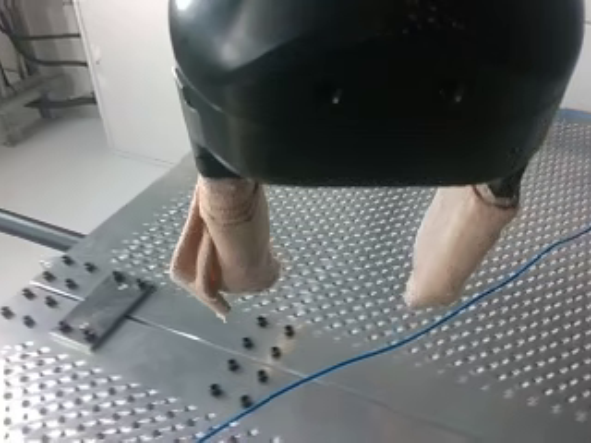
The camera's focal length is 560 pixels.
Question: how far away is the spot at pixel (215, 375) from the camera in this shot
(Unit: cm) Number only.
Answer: 51

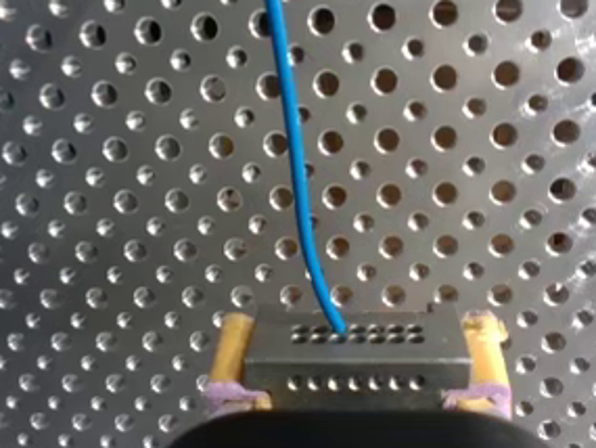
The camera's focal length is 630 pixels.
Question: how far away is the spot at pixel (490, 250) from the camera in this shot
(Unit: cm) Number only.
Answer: 23

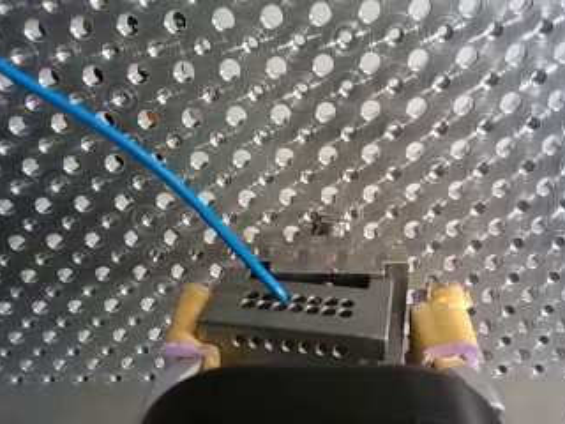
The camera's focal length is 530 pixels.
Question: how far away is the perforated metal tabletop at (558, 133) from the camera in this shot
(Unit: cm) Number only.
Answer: 23

